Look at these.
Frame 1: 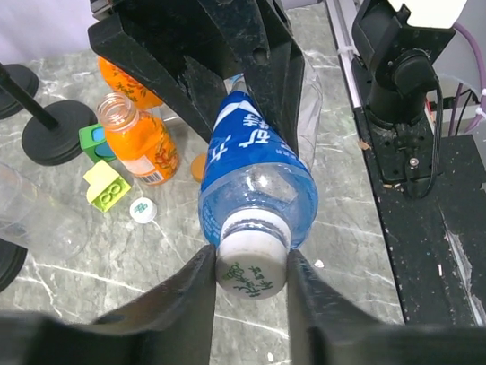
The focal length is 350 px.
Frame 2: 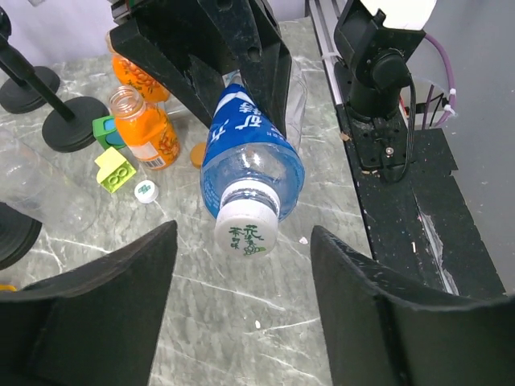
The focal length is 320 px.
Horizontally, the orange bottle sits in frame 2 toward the left.
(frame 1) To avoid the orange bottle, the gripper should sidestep right.
